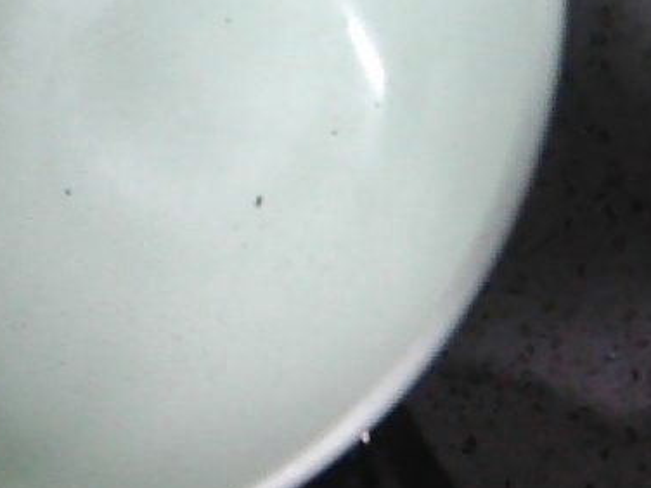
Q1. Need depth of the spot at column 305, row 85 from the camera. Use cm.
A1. about 14.4 centimetres

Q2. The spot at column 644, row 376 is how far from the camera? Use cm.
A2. about 13.4 centimetres

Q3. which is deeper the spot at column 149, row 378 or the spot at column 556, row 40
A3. the spot at column 149, row 378

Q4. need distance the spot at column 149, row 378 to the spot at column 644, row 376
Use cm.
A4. about 7.8 centimetres

